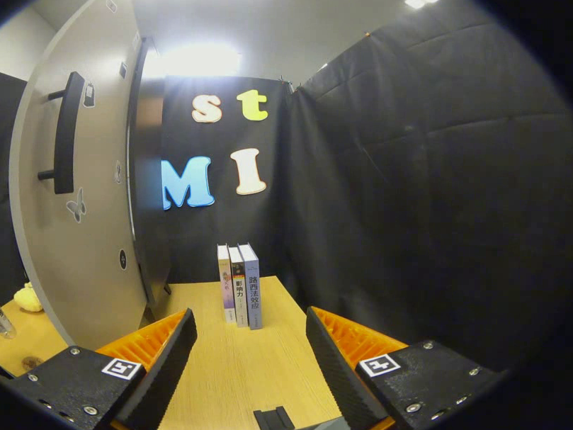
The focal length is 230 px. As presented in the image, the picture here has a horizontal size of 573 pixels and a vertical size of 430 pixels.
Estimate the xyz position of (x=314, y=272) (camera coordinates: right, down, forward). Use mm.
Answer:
(141, 315, 1060)

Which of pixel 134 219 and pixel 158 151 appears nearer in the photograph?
pixel 134 219

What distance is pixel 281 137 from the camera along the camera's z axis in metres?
1.262

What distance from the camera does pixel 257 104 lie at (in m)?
1.229

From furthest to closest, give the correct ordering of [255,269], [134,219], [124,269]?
1. [255,269]
2. [134,219]
3. [124,269]

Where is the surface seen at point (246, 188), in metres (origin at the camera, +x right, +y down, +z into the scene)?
(-0.210, -0.161, 1.159)

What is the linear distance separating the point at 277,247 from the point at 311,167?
20.17 inches

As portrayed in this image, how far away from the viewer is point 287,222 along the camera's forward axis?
1201mm

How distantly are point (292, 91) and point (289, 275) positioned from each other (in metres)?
1.354

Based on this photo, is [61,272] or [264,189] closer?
[61,272]

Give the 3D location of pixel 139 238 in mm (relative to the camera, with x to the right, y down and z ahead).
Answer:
(-337, 65, 440)

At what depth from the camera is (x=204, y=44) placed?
1.637 m

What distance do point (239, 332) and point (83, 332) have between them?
1.565ft

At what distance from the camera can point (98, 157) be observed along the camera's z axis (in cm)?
25.3

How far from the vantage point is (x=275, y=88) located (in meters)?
1.295

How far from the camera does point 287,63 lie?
7.346ft

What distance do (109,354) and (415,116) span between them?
90.4 centimetres

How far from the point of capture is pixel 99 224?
259mm

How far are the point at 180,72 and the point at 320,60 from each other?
2.027 metres

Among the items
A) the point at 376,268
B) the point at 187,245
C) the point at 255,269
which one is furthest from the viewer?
the point at 187,245

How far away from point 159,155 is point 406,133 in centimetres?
87.5

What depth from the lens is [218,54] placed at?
188.4 centimetres

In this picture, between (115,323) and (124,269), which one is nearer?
(115,323)
